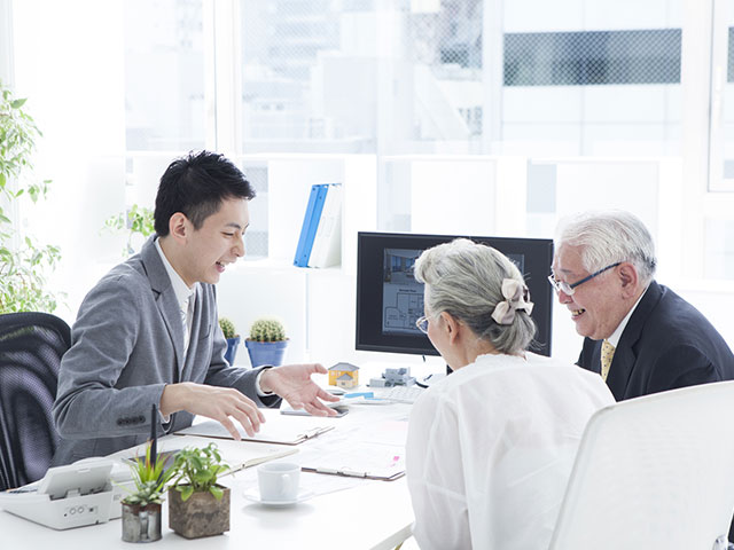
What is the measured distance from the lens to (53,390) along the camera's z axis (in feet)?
8.11

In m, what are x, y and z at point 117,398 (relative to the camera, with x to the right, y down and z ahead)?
(-0.52, 0.26, 2.14)

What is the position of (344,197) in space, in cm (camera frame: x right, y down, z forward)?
(-8, -29, 384)

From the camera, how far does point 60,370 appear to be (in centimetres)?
225

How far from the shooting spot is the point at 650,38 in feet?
15.6

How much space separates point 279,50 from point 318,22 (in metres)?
0.26

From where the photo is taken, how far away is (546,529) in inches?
65.2

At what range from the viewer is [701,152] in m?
3.98

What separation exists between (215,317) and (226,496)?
1.02 metres

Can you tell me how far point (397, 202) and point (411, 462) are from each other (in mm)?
3578

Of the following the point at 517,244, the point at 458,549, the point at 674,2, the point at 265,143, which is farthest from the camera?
the point at 265,143

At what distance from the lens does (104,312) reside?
228 centimetres

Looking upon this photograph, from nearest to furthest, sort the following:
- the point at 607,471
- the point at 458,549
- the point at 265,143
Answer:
the point at 607,471 < the point at 458,549 < the point at 265,143

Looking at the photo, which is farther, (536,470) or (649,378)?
(649,378)

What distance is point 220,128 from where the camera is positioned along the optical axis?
4664mm

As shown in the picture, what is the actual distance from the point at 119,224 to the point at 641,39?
2527mm

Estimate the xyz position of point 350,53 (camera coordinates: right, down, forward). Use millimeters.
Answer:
(-87, -1163, 5375)

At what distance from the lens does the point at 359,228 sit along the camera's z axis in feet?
12.9

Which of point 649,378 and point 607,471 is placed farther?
point 649,378

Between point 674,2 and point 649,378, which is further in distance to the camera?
point 674,2

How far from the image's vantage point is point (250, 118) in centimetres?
538

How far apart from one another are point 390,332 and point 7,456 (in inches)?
47.4

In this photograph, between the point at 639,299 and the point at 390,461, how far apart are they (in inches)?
27.8
